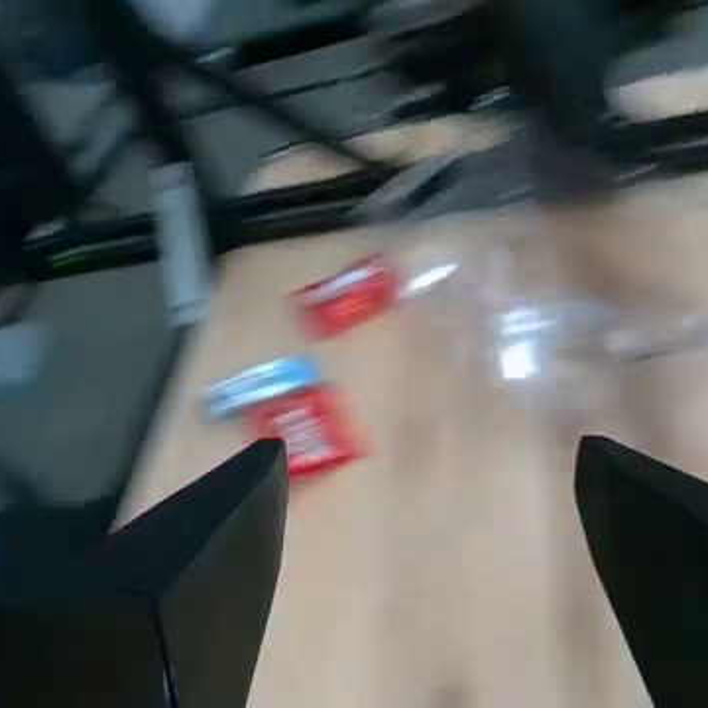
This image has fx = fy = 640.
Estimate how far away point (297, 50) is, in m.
0.976
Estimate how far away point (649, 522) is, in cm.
8.1
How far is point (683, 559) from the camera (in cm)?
7.4
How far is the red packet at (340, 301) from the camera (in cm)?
58.2
